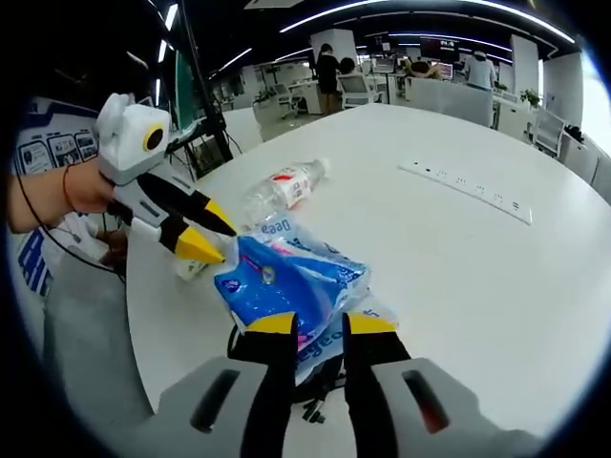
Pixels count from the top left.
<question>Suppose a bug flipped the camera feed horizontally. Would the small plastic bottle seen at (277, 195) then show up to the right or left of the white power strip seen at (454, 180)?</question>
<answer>right</answer>
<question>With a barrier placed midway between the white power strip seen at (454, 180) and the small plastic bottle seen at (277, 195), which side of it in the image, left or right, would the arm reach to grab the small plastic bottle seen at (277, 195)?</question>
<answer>left</answer>
